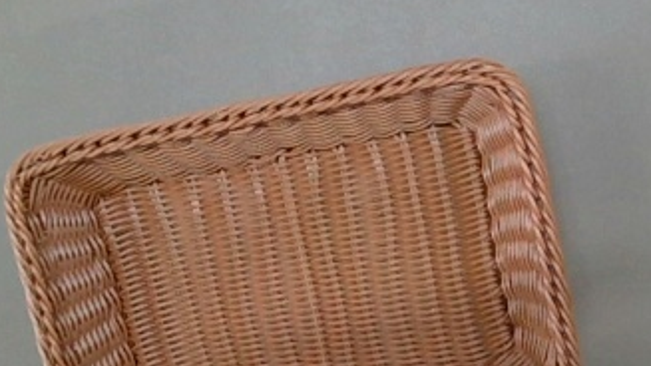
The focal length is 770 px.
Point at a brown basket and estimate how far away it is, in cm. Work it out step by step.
Position in the image: (311, 281)
Edge pixels: (38, 339), (555, 234)
Span in pixels = sqrt((555 - 38)**2 + (339 - 234)**2) = 528 px
Real span ~ 33.9 cm
Distance = focal length * real span / span in pixels = 770 * 33.9 / 528 = 49.4 cm
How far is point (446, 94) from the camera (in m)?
0.491
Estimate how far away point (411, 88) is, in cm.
47.6
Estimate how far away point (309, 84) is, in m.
0.539
